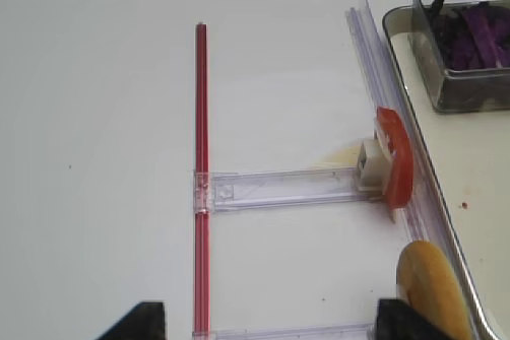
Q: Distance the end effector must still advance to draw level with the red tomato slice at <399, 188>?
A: Roughly 9.4 inches.
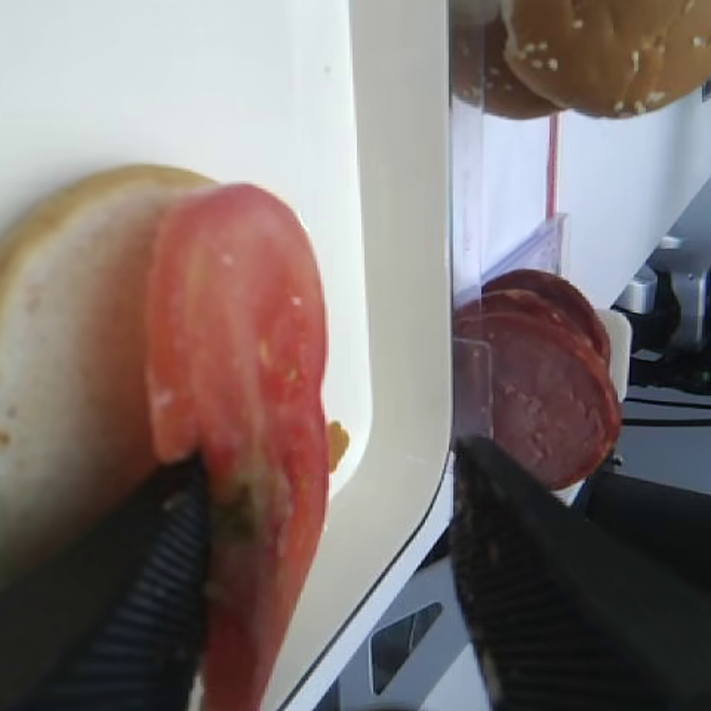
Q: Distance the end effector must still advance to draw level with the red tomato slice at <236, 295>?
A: Roughly 0.2 inches.
